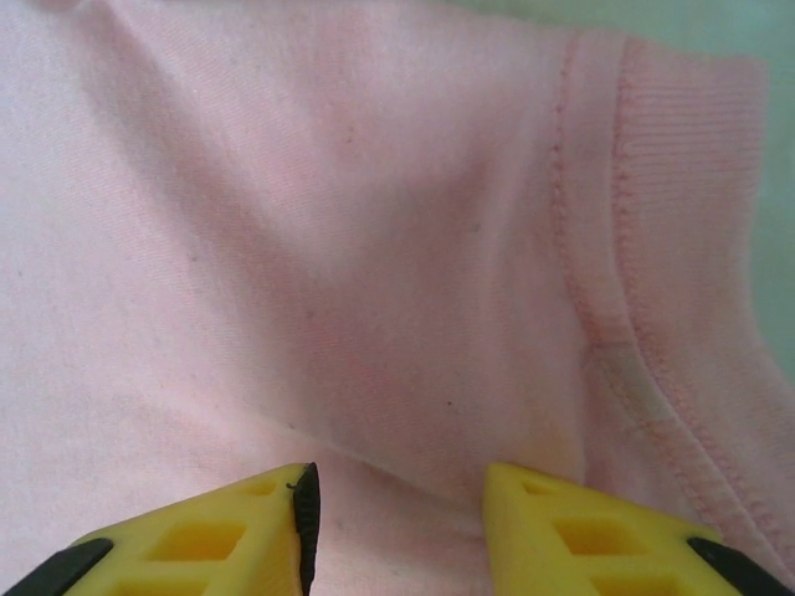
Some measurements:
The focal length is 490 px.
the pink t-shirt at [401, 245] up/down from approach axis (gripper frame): up by 3.9 centimetres
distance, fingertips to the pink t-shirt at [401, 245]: 4.8 centimetres
